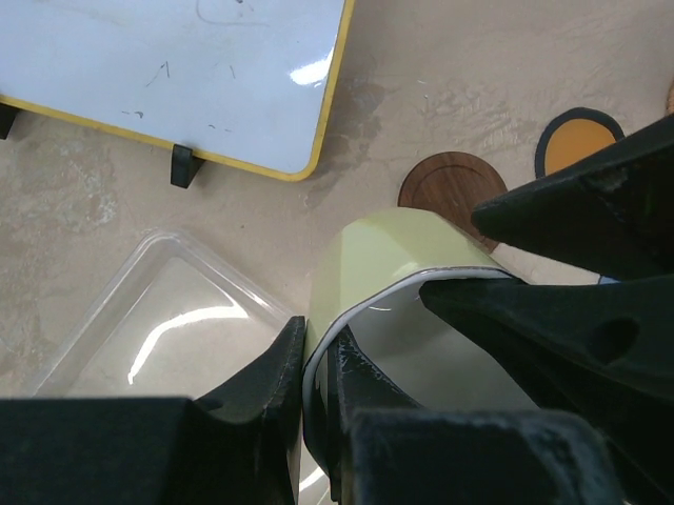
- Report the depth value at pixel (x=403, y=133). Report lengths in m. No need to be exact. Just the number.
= 0.33
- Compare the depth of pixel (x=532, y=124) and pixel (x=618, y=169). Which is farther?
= pixel (x=532, y=124)
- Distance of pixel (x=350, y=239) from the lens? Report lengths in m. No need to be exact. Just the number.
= 0.16
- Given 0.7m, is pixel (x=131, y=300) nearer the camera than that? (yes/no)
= yes
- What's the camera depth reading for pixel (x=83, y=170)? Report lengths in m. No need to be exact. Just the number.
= 0.32
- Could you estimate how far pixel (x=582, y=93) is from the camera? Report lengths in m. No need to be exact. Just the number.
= 0.34
